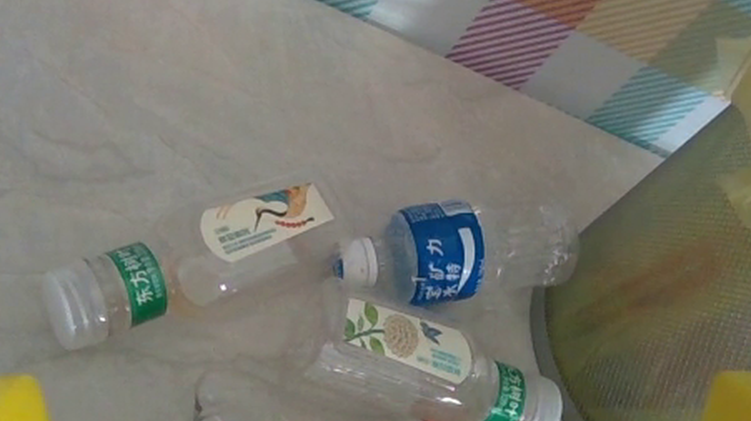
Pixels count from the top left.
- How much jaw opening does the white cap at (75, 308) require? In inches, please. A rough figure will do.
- That'd be about 1 in.
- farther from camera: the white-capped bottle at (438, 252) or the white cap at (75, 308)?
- The white-capped bottle.
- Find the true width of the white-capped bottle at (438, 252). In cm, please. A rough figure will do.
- About 6 cm, judging by the image.
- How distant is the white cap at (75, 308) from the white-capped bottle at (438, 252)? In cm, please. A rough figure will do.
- It comes to 21 cm.
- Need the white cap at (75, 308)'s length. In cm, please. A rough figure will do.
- Estimated 4 cm.
